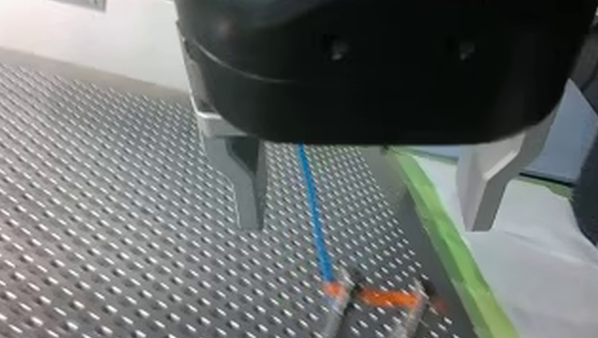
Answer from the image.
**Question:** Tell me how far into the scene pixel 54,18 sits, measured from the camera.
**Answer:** 1164 mm

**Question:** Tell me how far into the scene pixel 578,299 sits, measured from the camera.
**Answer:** 582 mm

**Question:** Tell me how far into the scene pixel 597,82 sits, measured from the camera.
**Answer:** 1207 mm

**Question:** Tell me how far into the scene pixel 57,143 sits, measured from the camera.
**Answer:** 562 mm

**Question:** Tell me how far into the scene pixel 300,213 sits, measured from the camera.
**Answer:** 567 mm

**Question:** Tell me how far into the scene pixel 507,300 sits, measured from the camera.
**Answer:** 529 mm

